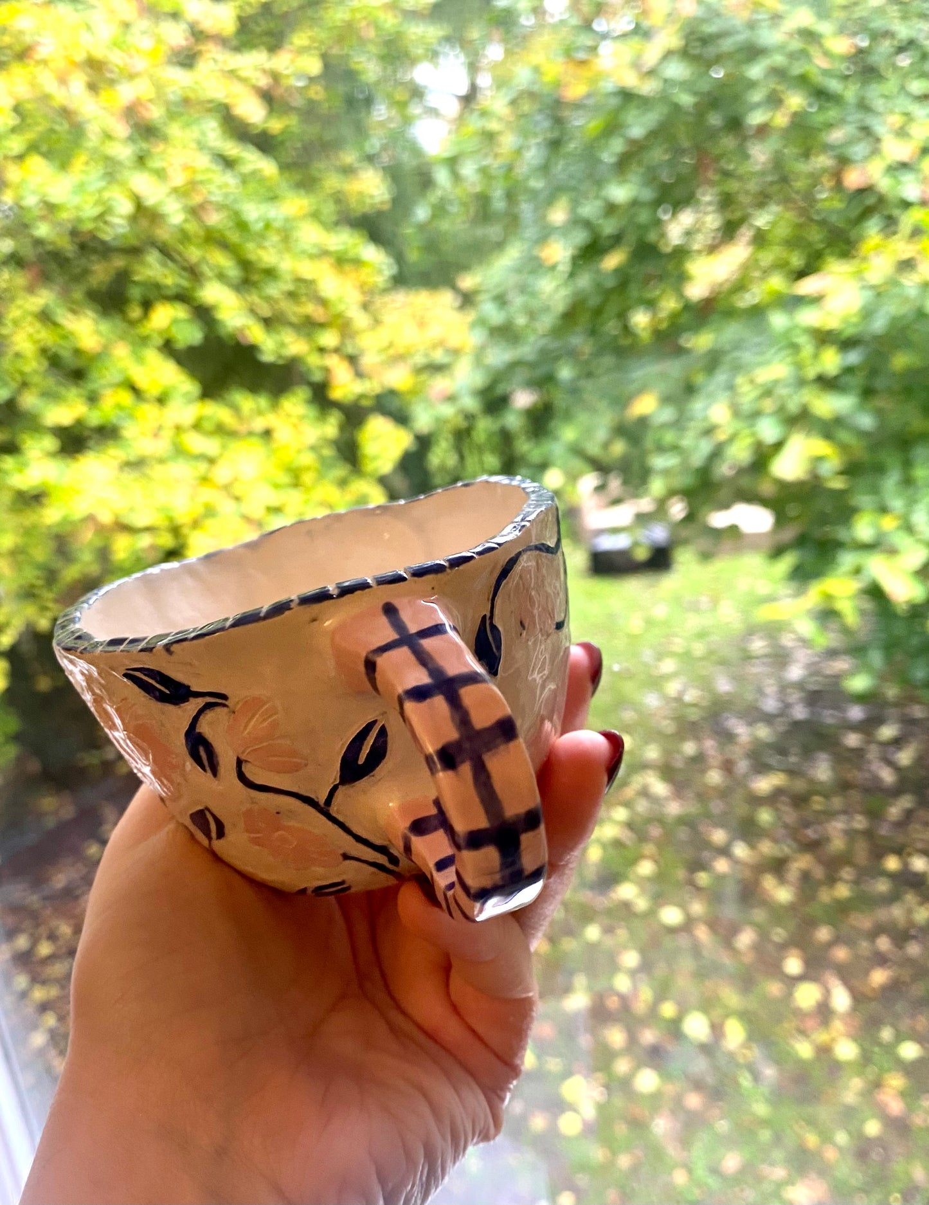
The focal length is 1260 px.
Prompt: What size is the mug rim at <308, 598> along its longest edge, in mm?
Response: 110 mm

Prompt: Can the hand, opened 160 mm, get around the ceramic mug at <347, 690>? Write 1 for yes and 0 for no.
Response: 1

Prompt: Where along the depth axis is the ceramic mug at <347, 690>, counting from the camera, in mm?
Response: 259 mm

